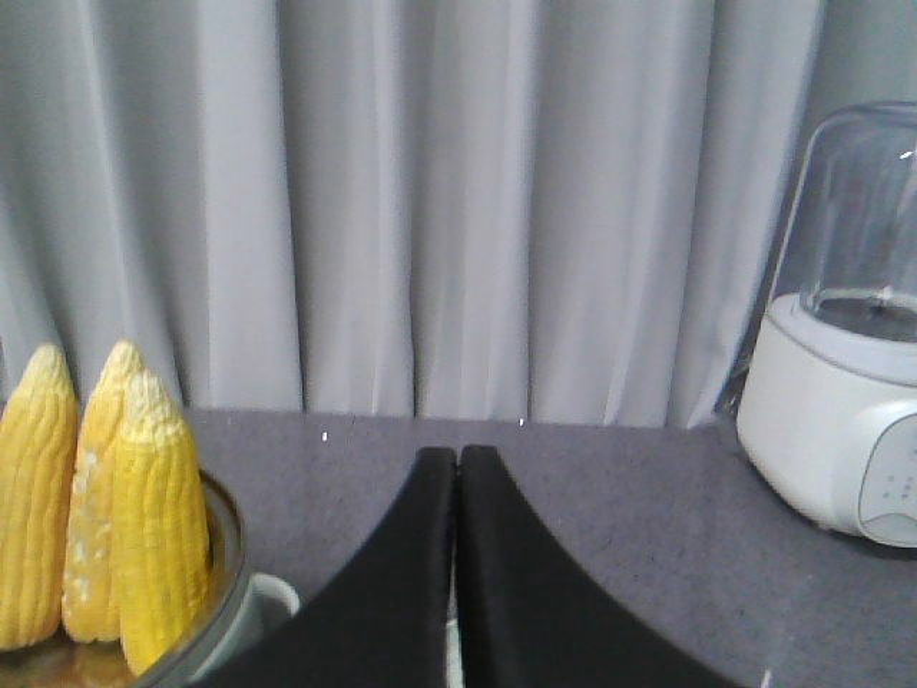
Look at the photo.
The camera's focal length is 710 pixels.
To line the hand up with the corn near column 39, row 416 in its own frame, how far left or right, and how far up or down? 25.1 cm left, 13.8 cm down
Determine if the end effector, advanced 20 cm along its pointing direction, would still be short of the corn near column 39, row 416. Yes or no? yes
